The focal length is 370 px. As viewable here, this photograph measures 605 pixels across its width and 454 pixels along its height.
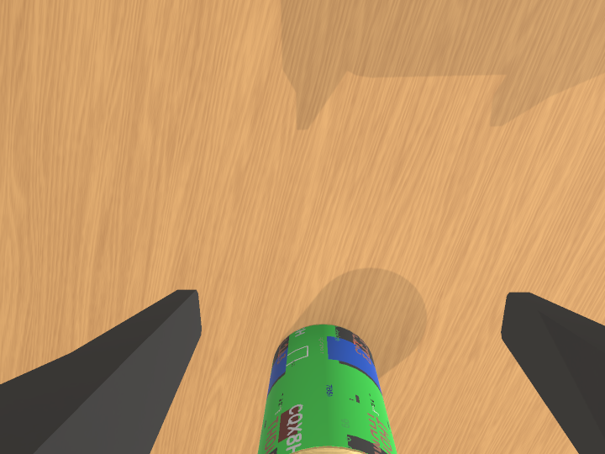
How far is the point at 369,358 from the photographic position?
24.5cm

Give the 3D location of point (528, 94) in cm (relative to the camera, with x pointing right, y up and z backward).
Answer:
(13.3, 7.8, -21.7)

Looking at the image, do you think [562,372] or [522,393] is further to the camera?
[522,393]

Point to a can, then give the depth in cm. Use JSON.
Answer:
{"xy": [324, 397], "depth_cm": 19.0}

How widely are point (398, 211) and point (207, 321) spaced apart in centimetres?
15.5

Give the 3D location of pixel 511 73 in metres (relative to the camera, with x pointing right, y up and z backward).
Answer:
(0.122, 0.089, -0.214)

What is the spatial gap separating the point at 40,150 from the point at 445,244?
268 millimetres

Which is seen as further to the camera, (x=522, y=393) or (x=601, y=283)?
(x=522, y=393)

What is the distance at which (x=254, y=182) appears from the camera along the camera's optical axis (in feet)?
0.773

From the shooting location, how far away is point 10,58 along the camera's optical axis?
21.9 cm

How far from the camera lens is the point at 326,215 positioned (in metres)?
0.241

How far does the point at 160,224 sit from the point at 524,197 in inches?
9.32

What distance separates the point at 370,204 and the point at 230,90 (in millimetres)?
112

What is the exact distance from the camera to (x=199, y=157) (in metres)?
0.232

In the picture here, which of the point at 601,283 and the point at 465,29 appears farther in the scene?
the point at 601,283

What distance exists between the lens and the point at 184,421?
0.951ft

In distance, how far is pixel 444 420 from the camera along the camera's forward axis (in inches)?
11.16

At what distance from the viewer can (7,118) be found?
228 millimetres
